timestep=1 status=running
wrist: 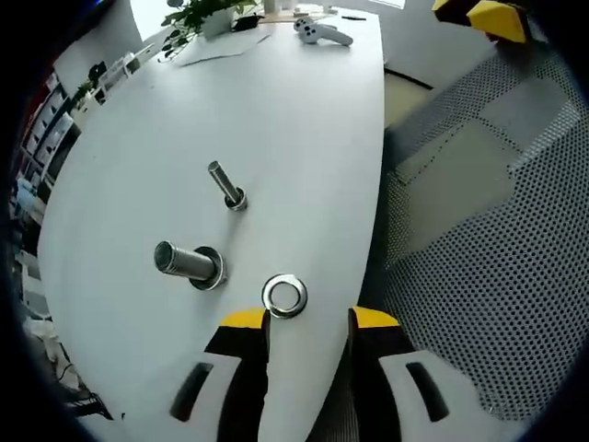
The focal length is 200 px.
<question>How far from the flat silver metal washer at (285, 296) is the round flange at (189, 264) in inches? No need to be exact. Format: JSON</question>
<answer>{"answer_in": 3}</answer>
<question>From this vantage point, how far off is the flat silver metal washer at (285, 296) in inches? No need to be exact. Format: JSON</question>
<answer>{"answer_in": 6}</answer>
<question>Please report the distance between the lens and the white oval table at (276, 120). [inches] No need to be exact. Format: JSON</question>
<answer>{"answer_in": 8}</answer>
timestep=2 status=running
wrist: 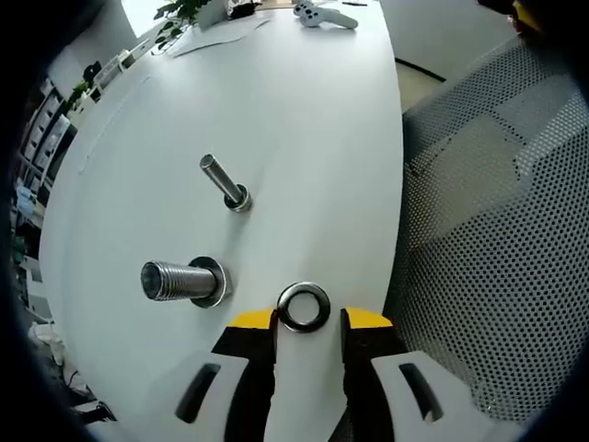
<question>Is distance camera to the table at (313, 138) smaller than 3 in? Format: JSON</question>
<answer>{"answer": false}</answer>
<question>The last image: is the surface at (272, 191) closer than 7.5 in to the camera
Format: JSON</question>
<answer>{"answer": true}</answer>
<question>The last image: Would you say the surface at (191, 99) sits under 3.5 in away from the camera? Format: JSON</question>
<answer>{"answer": false}</answer>
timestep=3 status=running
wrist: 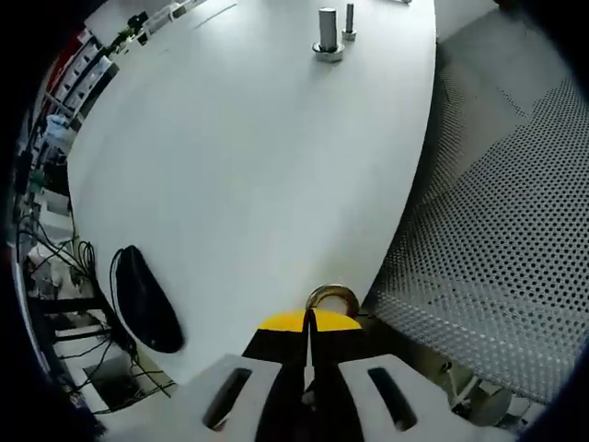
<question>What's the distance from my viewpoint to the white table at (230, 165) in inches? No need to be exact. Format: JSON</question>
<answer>{"answer_in": 6}</answer>
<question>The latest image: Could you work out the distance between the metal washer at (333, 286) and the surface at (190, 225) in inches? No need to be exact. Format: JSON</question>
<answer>{"answer_in": 5}</answer>
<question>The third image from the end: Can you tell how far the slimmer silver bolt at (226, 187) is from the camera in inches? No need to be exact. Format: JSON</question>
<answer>{"answer_in": 5}</answer>
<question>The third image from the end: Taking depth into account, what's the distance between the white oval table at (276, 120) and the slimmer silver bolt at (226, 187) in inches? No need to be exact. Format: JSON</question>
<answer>{"answer_in": 5}</answer>
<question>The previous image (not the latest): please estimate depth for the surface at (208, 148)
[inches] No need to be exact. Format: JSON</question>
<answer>{"answer_in": 7}</answer>
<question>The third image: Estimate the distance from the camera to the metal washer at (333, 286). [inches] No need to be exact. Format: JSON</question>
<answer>{"answer_in": 5}</answer>
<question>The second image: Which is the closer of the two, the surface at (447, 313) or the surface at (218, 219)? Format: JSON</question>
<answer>{"answer": "surface at (447, 313)"}</answer>
